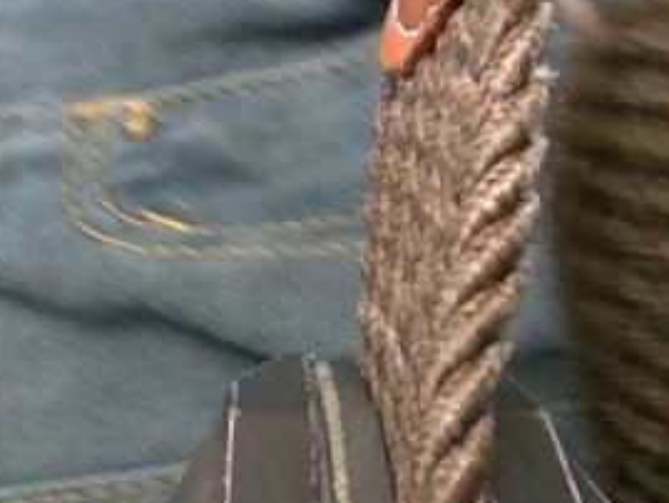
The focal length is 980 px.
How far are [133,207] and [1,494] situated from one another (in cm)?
5.7

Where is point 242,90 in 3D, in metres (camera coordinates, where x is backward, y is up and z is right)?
(-0.198, 0.031, -0.018)

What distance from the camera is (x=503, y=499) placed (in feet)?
0.219

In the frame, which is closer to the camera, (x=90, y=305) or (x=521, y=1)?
(x=521, y=1)

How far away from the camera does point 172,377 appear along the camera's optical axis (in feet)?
0.542

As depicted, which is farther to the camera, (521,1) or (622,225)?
(622,225)

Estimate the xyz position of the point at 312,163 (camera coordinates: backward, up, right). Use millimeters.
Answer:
(-183, 16, -4)

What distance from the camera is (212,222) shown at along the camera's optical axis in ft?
0.587

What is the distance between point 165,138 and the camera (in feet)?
0.638

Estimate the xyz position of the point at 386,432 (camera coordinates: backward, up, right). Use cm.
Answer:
(-7.2, -1.3, 0.4)

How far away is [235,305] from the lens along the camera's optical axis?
6.58 inches

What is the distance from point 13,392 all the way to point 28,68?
8.0 cm

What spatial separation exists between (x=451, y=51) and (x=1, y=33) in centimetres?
17.2

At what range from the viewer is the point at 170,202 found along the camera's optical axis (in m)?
0.182

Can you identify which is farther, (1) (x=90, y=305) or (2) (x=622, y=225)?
(1) (x=90, y=305)

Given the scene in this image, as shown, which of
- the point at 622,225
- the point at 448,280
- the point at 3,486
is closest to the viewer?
the point at 448,280

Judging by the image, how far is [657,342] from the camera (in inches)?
4.07

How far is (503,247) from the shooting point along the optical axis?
67 mm

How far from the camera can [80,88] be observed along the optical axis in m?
0.209

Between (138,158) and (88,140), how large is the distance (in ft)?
0.042

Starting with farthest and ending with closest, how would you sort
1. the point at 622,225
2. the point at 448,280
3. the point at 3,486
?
the point at 3,486
the point at 622,225
the point at 448,280

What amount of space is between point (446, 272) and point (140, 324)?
0.112m
